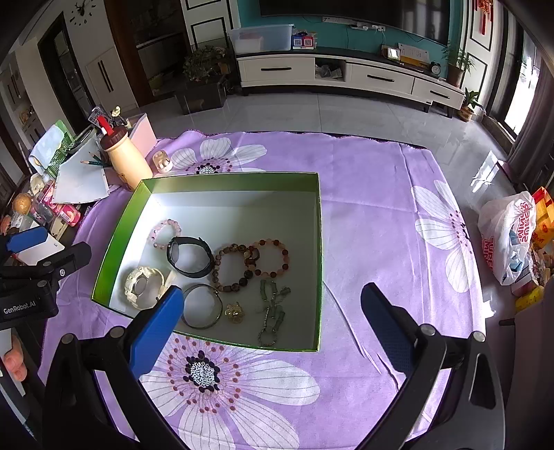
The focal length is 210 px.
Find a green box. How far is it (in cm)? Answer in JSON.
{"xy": [118, 228], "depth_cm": 24.5}
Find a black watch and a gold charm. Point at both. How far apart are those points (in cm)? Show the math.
Black watch: at (189, 257), depth ≈ 29.0 cm
Gold charm: at (235, 312), depth ≈ 23.6 cm
Difference in the image plane ≈ 9.6 cm
Depth difference = 29.0 - 23.6 = 5.4 cm
Total distance = sqrt(difference in the image plane^2 + depth difference^2) = sqrt(9.6^2 + 5.4^2) = 11.0 cm
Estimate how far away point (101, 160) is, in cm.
36.3
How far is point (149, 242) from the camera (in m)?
0.310
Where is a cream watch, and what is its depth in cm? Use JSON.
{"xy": [144, 287], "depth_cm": 25.3}
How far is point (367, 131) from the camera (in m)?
1.198
